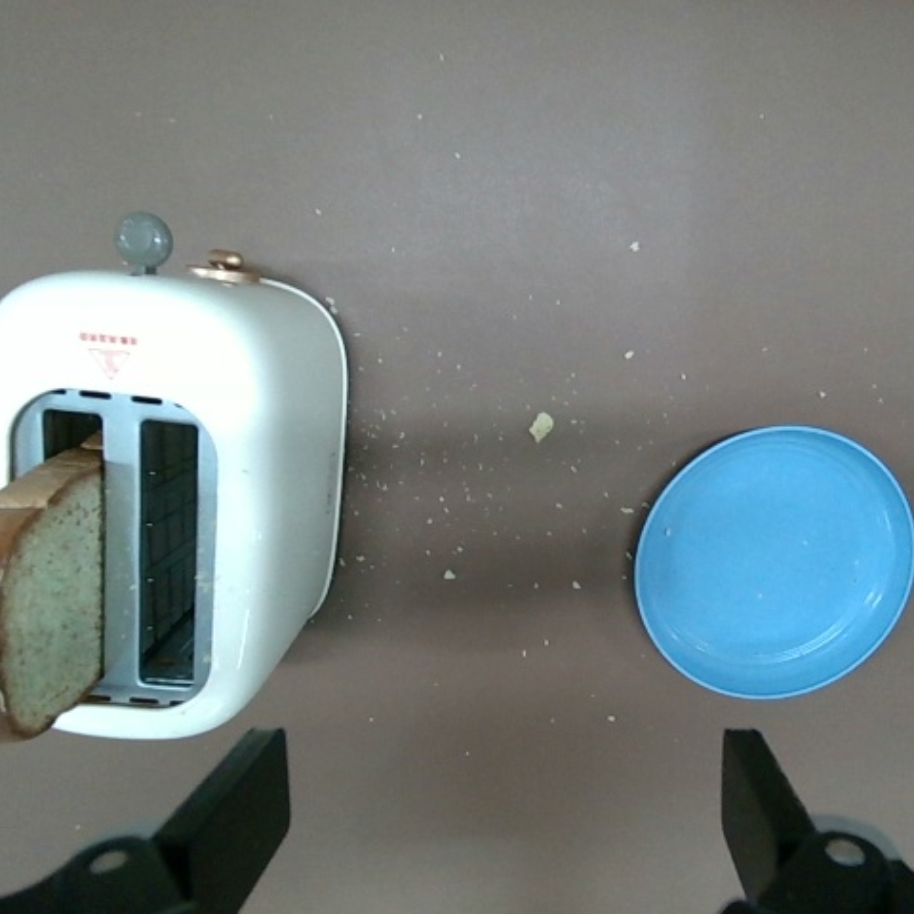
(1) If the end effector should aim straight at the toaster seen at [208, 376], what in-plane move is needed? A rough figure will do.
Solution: 14 cm left / 9 cm up
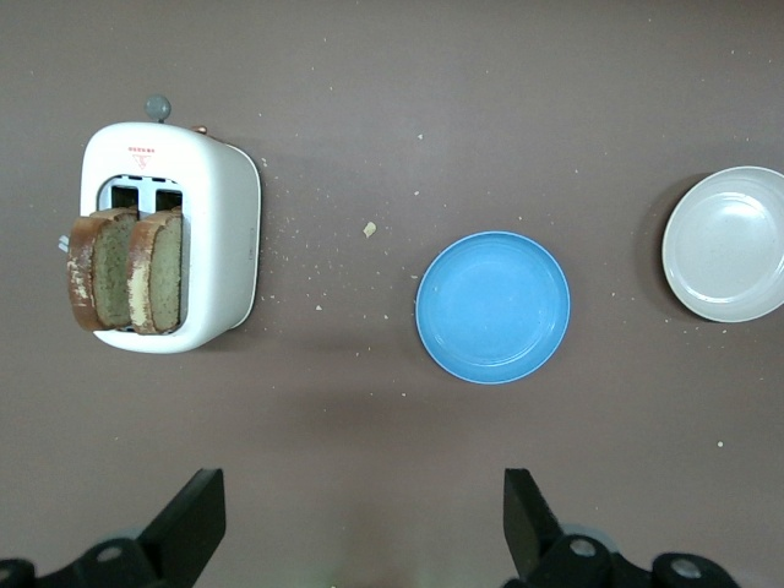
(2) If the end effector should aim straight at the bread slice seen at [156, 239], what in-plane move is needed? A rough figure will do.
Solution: 19 cm left / 9 cm up
